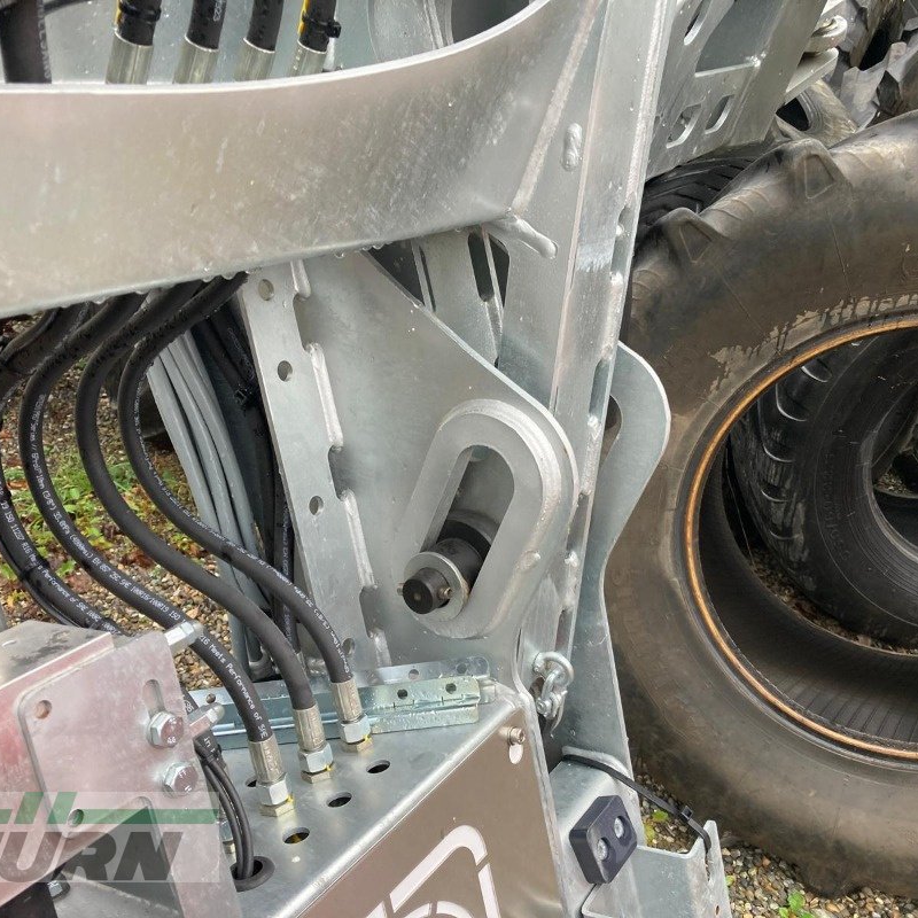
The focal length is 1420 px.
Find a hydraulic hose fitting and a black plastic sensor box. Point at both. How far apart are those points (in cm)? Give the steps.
Hydraulic hose fitting: pixel (312, 745), depth ≈ 114.5 cm
Black plastic sensor box: pixel (604, 840), depth ≈ 130.4 cm
Difference in the image plane ≈ 27.5 cm
Depth difference = 130.4 - 114.5 = 15.9 cm
Total distance = sqrt(difference in the image plane^2 + depth difference^2) = sqrt(27.5^2 + 15.9^2) = 31.8 cm
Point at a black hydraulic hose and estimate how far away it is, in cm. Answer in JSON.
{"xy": [82, 544], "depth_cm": 114.7}
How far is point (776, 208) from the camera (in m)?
1.40
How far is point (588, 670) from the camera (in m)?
1.36
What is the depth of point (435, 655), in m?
1.26
